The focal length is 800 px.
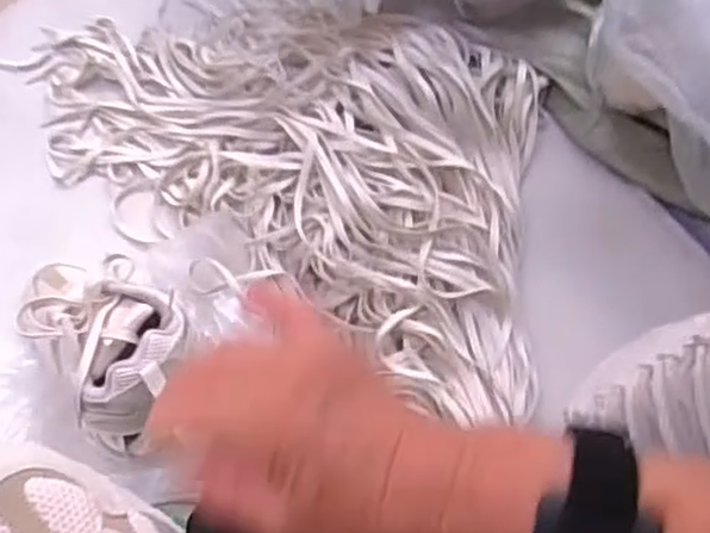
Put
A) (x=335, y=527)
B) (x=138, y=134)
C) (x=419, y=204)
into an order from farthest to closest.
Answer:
1. (x=138, y=134)
2. (x=419, y=204)
3. (x=335, y=527)

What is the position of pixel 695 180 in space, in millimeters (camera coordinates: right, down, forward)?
(334, -82, 844)

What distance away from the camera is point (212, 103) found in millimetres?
844

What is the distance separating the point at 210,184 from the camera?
80.6cm

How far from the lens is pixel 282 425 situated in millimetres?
266

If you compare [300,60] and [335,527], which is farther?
[300,60]

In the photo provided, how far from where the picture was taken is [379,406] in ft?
0.918

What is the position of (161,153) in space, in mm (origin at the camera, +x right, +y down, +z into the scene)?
(-205, -118, 834)

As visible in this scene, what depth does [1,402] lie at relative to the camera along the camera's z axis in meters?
0.687

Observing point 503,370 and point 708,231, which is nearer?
point 503,370

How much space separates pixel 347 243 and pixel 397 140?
0.404 feet

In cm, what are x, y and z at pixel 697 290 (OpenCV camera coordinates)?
(34.4, 2.7, 85.5)

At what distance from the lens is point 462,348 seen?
76.6 cm

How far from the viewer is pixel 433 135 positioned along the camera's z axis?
819mm

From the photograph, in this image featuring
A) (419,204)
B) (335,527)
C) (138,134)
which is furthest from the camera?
(138,134)

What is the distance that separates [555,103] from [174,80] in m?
0.404

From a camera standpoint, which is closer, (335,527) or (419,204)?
(335,527)

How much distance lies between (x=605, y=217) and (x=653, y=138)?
3.58 inches

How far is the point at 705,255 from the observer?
2.815 ft

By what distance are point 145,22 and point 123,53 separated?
0.158 ft

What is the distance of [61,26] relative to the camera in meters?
0.881

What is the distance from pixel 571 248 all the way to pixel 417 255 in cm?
20.8

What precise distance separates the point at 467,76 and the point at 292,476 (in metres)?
0.631
